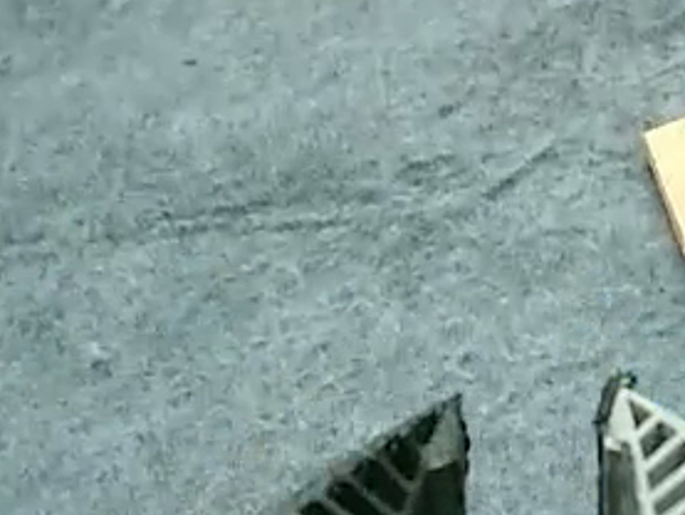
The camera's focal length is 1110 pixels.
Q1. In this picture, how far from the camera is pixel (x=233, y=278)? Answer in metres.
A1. approx. 0.287 metres

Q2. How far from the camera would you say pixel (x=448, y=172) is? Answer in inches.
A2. approx. 10.6 inches

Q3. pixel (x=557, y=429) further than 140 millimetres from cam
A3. yep

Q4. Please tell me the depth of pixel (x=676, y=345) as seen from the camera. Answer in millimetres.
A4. approx. 231 millimetres

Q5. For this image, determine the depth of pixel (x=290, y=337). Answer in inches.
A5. approx. 10.8 inches

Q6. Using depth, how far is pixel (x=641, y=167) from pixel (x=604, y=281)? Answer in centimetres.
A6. approx. 2.9 centimetres

